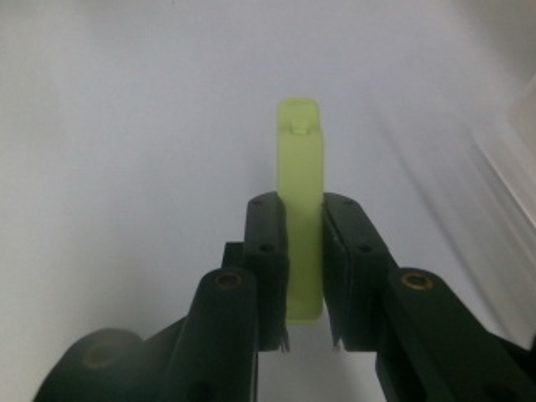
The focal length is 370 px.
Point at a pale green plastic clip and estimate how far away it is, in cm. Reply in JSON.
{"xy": [300, 159], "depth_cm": 8.7}
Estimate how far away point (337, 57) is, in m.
0.192
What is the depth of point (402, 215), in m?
0.163
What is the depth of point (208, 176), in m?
0.182
